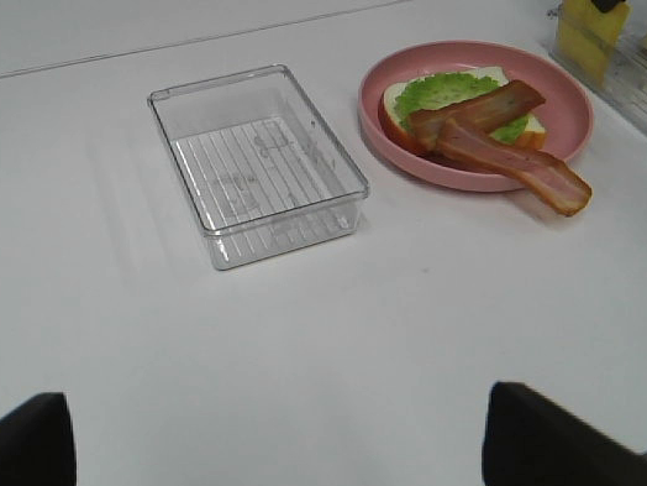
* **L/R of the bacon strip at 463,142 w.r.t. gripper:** right
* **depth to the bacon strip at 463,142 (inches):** 20.2
